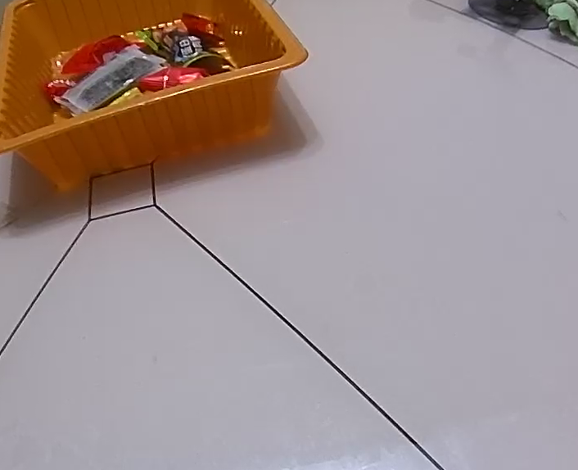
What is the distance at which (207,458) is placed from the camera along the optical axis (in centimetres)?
27.4

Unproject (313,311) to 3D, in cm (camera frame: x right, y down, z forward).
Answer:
(1.3, 4.1, 32.9)

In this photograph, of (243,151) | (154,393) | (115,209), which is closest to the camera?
(154,393)

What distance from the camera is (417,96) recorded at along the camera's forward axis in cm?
46.4

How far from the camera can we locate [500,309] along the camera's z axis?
0.323m

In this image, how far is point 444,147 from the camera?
0.418m

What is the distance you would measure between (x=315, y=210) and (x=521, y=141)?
16.7cm

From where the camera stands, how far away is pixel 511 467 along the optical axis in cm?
26.0

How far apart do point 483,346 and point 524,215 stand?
0.349 ft

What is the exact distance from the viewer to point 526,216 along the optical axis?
1.209 feet

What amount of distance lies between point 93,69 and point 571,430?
1.460 feet

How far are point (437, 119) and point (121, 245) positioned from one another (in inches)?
9.61

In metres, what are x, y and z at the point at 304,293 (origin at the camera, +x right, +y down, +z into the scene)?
(0.008, 0.032, 0.338)

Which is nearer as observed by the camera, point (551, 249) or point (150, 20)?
point (551, 249)

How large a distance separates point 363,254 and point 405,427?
0.110m

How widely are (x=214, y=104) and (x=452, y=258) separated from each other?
7.05 inches

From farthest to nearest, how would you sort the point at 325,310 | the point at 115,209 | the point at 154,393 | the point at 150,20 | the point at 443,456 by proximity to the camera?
the point at 150,20 > the point at 115,209 > the point at 325,310 > the point at 154,393 > the point at 443,456

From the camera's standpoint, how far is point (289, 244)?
364 millimetres

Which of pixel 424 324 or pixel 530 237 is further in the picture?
pixel 530 237

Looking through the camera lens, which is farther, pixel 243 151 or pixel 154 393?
pixel 243 151

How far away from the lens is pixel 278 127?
44.7cm

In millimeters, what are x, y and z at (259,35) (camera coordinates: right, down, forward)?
(-17, -150, 442)

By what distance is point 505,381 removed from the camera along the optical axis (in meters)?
0.291
